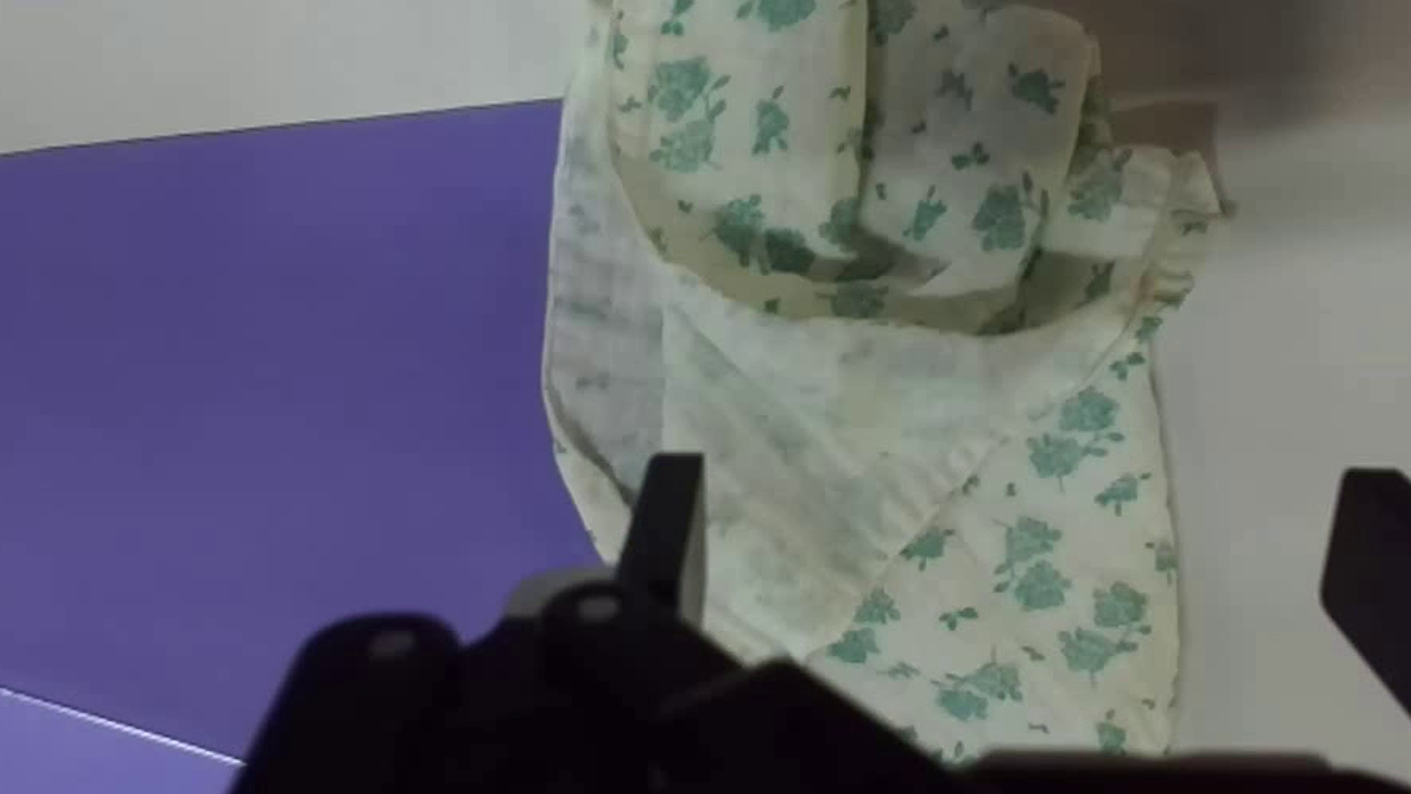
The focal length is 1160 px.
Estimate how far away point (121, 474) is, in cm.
30.4
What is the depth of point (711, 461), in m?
0.298
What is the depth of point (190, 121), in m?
0.283
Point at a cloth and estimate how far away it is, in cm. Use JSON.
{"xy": [873, 267], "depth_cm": 28.1}
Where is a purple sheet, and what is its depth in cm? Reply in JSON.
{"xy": [170, 422], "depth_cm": 30.1}
